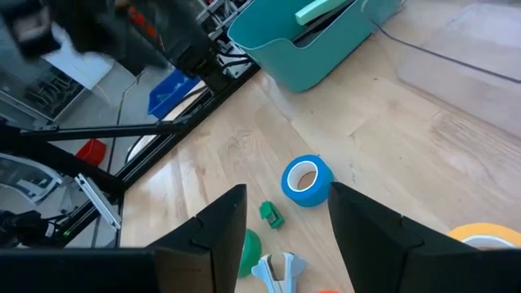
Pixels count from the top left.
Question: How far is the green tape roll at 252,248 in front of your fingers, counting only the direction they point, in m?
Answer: approximately 0.163 m

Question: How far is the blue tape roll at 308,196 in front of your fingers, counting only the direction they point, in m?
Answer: approximately 0.174 m

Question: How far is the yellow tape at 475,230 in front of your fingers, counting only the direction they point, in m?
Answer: approximately 0.072 m

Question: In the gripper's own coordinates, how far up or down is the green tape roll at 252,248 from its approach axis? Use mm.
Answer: down 172 mm

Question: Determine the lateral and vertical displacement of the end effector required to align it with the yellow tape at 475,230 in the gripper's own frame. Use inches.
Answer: right 6.1 in and down 3.0 in

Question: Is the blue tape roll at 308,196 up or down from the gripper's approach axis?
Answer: down

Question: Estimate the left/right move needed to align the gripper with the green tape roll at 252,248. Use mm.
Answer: left 22 mm

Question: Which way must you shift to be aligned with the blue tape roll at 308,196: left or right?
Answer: right

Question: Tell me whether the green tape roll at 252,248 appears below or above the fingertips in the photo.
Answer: below

